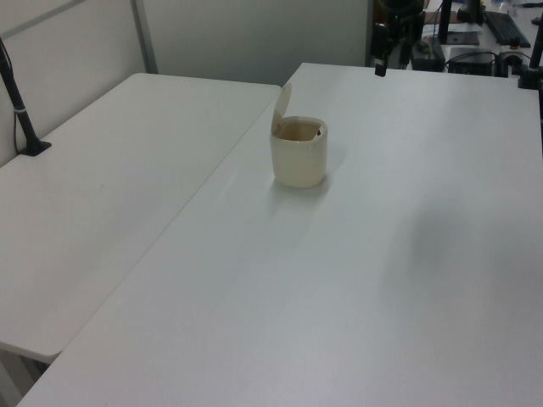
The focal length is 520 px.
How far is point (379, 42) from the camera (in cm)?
96.0
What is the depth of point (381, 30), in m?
0.95
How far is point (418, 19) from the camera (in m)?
1.02
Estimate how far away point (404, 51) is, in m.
1.06
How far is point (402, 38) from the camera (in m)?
1.00
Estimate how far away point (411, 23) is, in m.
0.99
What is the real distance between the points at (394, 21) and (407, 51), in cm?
10.9
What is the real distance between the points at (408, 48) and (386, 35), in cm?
11.7
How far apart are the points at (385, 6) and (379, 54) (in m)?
0.09
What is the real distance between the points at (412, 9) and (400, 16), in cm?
2.5
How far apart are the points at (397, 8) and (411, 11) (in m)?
0.03
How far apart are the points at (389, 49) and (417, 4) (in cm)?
9.1
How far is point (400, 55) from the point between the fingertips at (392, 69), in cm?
4.4
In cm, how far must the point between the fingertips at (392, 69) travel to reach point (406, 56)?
4.4
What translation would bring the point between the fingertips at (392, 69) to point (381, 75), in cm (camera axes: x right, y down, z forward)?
-2.9, 2.0, -3.1
